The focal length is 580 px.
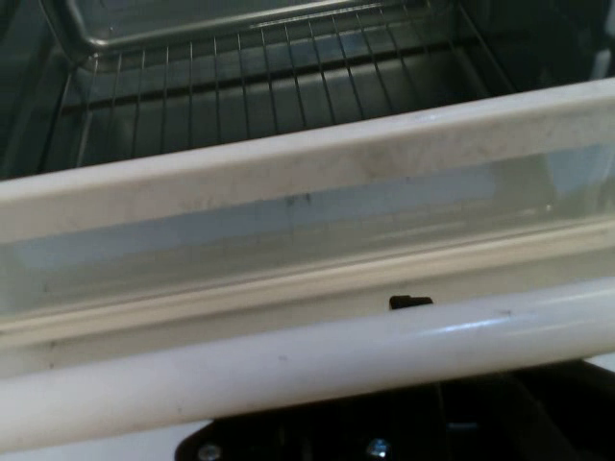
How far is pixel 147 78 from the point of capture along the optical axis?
1.853ft

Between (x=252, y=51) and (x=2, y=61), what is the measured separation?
22.2 cm

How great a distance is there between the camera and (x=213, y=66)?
56.6 centimetres

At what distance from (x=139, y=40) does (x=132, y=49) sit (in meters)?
0.01

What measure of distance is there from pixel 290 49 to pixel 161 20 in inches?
5.33

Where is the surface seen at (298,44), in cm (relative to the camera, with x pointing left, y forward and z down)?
(1.0, 57.2, -18.2)

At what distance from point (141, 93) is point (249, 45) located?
0.381 ft

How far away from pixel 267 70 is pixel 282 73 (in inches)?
0.61

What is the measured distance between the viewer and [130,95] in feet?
1.81

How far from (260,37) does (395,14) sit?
136 mm

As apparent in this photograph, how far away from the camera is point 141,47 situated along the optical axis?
59.5cm

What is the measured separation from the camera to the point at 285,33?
1.918ft

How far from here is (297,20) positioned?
0.59m

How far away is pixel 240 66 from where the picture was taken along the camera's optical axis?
561mm

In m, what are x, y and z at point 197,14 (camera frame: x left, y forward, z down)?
(0.111, 0.588, -0.216)

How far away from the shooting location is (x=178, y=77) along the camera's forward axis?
0.56 meters

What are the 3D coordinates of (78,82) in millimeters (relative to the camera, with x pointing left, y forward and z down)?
(222, 567, -143)

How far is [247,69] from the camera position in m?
0.56
